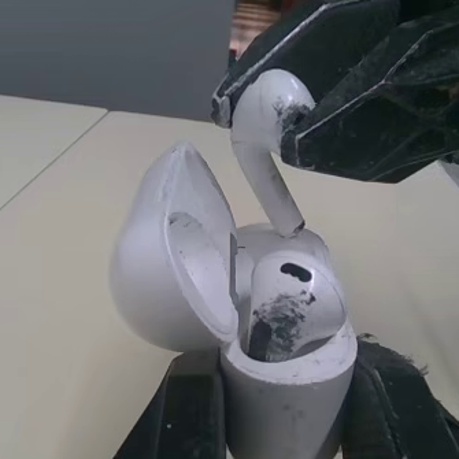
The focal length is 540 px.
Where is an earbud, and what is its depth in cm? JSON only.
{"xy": [296, 298], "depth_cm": 7.9}
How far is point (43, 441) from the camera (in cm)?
21.2
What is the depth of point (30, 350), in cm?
25.6
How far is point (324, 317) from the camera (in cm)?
7.8
